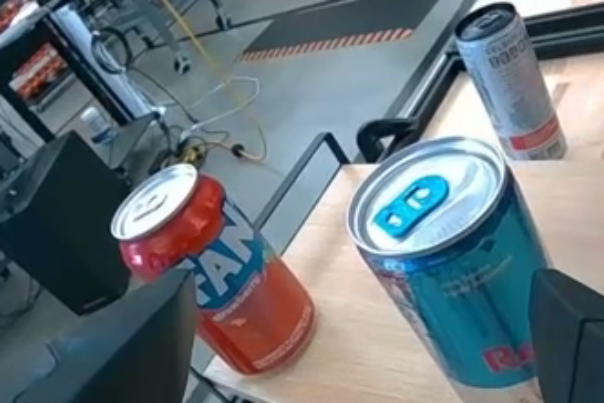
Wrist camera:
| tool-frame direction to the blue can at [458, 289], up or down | down |
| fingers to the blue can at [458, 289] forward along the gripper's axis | 0.054 m |
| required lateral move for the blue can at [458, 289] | right |
